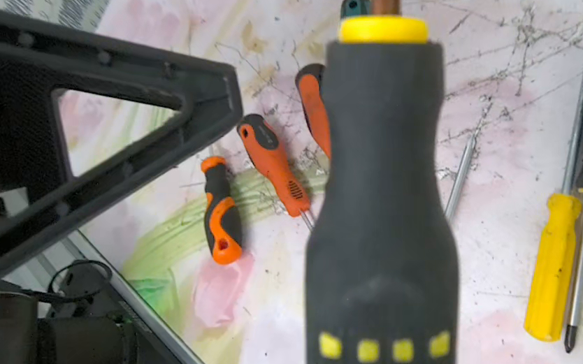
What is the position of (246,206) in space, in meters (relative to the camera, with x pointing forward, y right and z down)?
(0.380, -0.032, 0.016)

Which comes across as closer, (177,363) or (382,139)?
(382,139)

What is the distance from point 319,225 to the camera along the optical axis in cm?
7.4

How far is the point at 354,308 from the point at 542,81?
0.804 feet

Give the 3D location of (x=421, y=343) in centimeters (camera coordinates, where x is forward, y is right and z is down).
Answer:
(6.6, 1.9, 2.1)

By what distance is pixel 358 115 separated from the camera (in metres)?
0.067

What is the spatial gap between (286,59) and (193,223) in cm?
14.8

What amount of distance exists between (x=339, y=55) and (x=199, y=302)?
1.133ft

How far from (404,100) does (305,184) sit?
0.285 metres

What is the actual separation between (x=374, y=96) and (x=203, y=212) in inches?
13.84

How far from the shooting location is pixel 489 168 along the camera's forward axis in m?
0.267

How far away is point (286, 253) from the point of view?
348 millimetres

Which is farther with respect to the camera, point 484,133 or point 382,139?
point 484,133

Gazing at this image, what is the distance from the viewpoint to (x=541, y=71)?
0.256 m

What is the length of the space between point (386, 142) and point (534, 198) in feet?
0.726

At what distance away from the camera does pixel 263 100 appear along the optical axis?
390mm

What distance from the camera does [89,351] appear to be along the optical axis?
1.252 feet

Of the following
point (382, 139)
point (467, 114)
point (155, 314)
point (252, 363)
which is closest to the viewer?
point (382, 139)

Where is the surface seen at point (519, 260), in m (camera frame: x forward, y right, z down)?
(0.249, 0.128, 0.041)

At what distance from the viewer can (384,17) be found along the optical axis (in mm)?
66

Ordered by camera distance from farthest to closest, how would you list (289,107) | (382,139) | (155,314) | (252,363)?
1. (155,314)
2. (289,107)
3. (252,363)
4. (382,139)

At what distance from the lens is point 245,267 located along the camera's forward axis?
37.0 centimetres

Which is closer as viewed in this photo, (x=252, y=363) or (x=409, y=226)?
(x=409, y=226)
